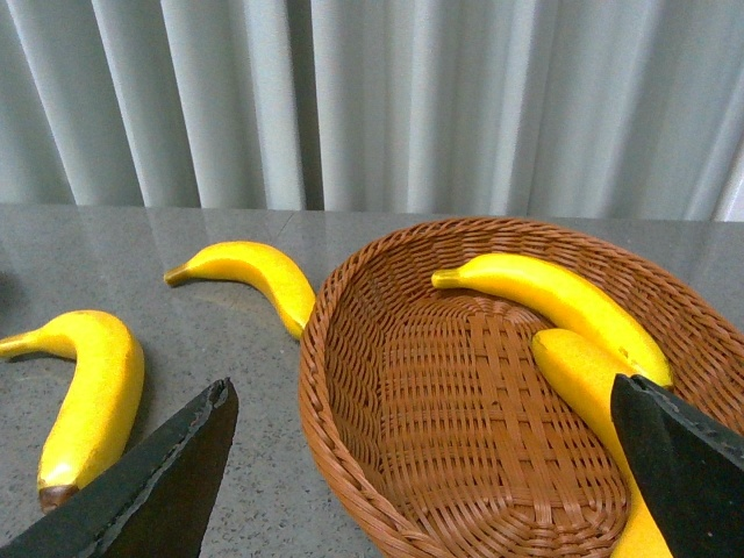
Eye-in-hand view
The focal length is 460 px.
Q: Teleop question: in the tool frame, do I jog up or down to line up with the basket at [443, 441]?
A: down
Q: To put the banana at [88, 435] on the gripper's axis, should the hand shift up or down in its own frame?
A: down
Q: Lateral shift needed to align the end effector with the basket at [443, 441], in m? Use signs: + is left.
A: -0.034
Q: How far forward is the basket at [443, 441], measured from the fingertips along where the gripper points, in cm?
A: 11.6
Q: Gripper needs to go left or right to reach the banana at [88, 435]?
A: left
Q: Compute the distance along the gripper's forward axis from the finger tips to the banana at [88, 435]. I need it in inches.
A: 3.8
